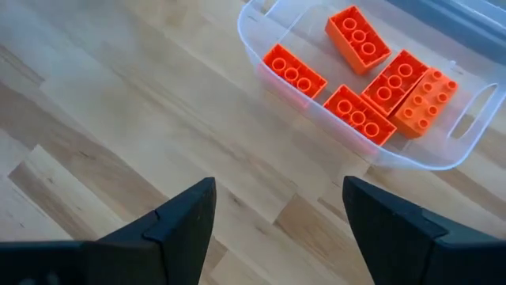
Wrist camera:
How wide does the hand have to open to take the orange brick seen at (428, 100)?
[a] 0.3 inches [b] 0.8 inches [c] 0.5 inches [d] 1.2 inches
[d] 1.2 inches
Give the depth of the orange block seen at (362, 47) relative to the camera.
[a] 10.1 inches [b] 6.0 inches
[a] 10.1 inches
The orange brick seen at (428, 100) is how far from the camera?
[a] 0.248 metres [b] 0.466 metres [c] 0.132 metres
[a] 0.248 metres
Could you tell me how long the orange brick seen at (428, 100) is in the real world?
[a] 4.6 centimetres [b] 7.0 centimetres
[b] 7.0 centimetres
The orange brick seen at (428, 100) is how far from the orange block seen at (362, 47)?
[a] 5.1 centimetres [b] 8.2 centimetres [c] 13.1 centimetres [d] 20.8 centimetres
[b] 8.2 centimetres
